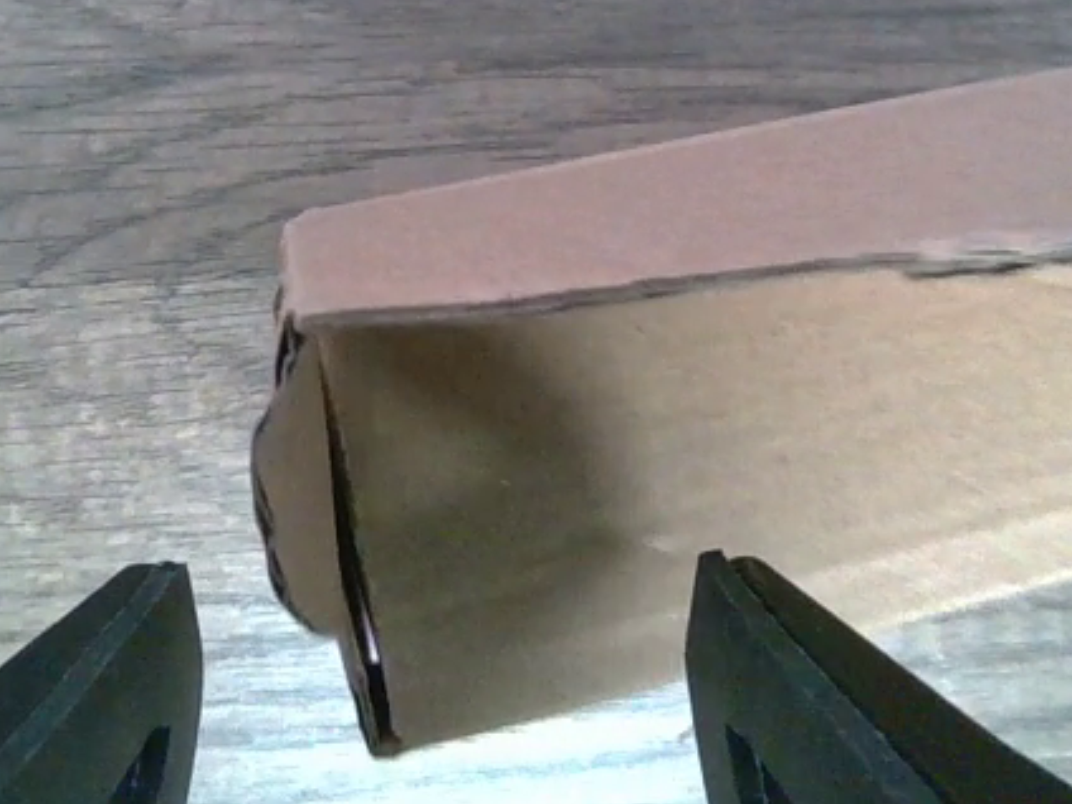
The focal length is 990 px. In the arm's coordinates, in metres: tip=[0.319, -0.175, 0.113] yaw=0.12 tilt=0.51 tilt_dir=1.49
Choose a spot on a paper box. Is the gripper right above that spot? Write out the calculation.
Paper box: pixel (461, 494)
Spot straight below the gripper: (441, 603)
Error right in the image ≈ 0.002 m
Error up in the image ≈ 0.011 m
Image right, in the arm's axes = (cos(yaw), sin(yaw)) = (cos(0.12), sin(0.12)) = (0.993, 0.120)
Image up, in the arm's axes = (-sin(yaw), cos(yaw)) = (-0.120, 0.993)
Move = error right × image right + error up × image up = 0.002 × (0.993, 0.120) + 0.011 × (-0.120, 0.993) = (0.001, 0.011) m
Target = tip + move = (0.319, -0.175) + (0.001, 0.011) = (0.320, -0.164) m
Distance to move = √(0.001² + 0.011²) = 0.011 m
Lined up (within 0.02 m)? 0.011 < 0.02, so yes
